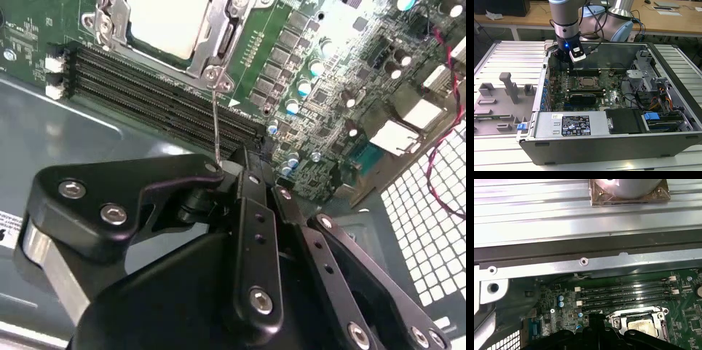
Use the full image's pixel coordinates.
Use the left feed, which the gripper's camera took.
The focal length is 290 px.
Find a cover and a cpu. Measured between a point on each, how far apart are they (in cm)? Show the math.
Cover: pixel (210, 44), depth ≈ 17.1 cm
Cpu: pixel (163, 25), depth ≈ 16.6 cm
Difference across the image ≈ 2.8 cm
Depth difference = 17.1 - 16.6 = 0.5 cm
Total distance = √(difference across the image² + depth difference²) = √(2.8² + 0.5²) = 2.8 cm
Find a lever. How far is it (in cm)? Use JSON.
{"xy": [216, 117], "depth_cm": 20.4}
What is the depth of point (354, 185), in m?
0.20
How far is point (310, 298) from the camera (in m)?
0.08
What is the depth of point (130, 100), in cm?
20.8
